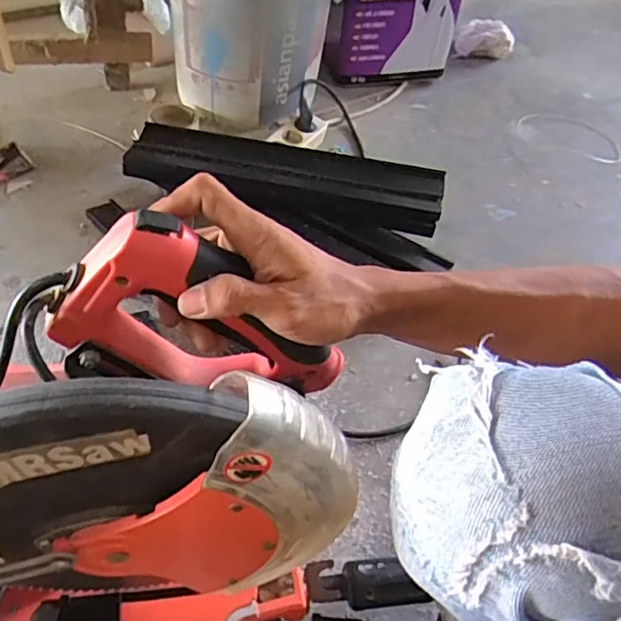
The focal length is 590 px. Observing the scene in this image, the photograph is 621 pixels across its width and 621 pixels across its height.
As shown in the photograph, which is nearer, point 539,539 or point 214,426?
point 539,539

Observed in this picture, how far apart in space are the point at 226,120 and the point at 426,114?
0.381 metres

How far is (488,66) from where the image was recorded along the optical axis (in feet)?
4.220

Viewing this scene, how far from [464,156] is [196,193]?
0.844 metres

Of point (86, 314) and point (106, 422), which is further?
point (86, 314)

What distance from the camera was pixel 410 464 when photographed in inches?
10.37

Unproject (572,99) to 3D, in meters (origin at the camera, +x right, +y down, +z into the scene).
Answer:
(0.500, -0.414, 1.222)

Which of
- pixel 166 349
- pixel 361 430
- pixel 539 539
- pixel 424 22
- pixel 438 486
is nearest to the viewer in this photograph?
pixel 539 539

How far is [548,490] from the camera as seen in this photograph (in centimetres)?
21.9

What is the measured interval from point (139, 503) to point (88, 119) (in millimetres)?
897

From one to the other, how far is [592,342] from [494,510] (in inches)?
8.16

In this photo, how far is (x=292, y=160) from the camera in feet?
2.820

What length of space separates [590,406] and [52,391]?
22.5 centimetres

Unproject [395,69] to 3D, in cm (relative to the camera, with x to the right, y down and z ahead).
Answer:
(15.9, -47.3, 118.2)

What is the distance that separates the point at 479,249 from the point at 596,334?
0.533 metres

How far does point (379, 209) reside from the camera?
2.710 feet

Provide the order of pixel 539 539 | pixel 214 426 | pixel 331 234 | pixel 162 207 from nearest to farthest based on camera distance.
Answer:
pixel 539 539
pixel 214 426
pixel 162 207
pixel 331 234

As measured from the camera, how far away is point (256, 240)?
0.337 metres

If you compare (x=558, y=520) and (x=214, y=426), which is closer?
(x=558, y=520)

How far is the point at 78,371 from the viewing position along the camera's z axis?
0.353 meters

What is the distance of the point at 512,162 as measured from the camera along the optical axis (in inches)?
42.14

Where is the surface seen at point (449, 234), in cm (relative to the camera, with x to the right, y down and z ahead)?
(20.3, -11.5, 92.0)

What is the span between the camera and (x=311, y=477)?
31.8 centimetres
